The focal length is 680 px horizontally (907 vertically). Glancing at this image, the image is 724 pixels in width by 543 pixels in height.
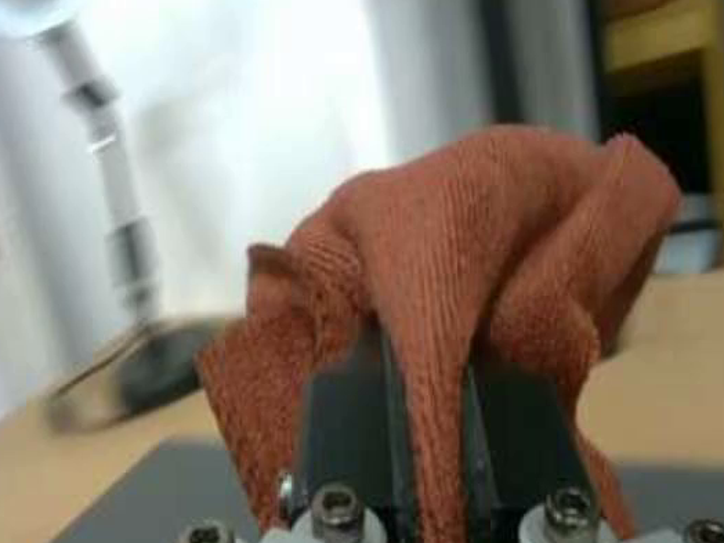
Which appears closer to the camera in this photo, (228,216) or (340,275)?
(340,275)

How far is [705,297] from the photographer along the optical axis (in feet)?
1.799

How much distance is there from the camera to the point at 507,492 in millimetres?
92

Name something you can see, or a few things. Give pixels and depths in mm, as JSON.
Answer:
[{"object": "small rust-brown soft cloth", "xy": [470, 245], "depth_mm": 131}]

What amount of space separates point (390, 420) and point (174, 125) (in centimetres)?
100.1

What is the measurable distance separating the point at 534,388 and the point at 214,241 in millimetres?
1002

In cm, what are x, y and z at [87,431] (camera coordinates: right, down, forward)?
(-28.5, 12.5, 68.9)

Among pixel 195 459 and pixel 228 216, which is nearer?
pixel 195 459

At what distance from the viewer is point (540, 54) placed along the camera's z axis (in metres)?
0.813

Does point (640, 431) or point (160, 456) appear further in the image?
point (160, 456)

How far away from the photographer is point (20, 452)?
2.333 feet

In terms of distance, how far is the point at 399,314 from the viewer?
12.4 centimetres

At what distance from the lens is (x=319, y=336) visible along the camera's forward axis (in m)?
0.143

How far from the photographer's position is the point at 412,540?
93 millimetres

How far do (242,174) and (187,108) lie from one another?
116mm

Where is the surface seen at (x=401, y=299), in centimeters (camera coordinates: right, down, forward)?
(0.7, 0.4, 12.5)

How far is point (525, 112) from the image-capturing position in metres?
0.774

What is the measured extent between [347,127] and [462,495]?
2.560 feet
